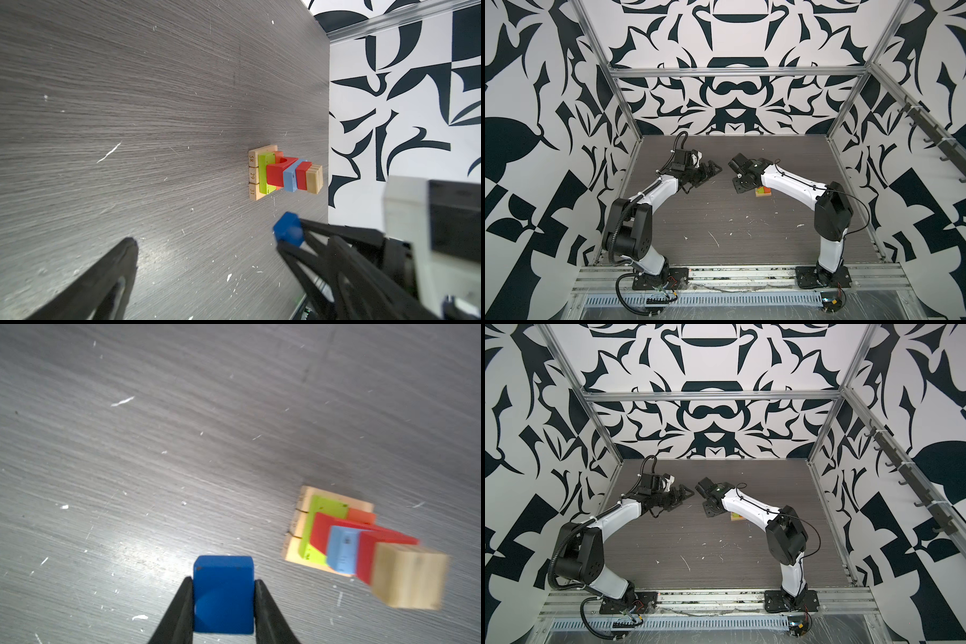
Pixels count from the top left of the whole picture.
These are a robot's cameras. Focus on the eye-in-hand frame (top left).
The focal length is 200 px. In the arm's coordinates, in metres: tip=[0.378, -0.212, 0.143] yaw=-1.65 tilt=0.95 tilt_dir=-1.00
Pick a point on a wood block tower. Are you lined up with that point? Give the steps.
Wood block tower: at (284, 172)
Spot straight below the gripper: (123, 203)
Offset right in the image ≈ 0.192 m
Offset up in the image ≈ 0.013 m
Image right, in the arm's axes = (cos(yaw), sin(yaw)) = (cos(-1.65), sin(-1.65)) = (-0.079, -0.997)
Image up, in the arm's axes = (-sin(yaw), cos(yaw)) = (0.997, -0.079)
Move = offset right · image right + offset up · image up = 0.192 · (-0.079, -0.997) + 0.013 · (0.997, -0.079) = (-0.002, -0.192) m
Target = tip + move = (0.378, -0.212) + (-0.002, -0.192) = (0.376, -0.404) m
Length of the move = √((-0.002)² + (-0.192)²) = 0.192 m
Lined up (within 0.02 m)? 0.192 ≥ 0.02, so no
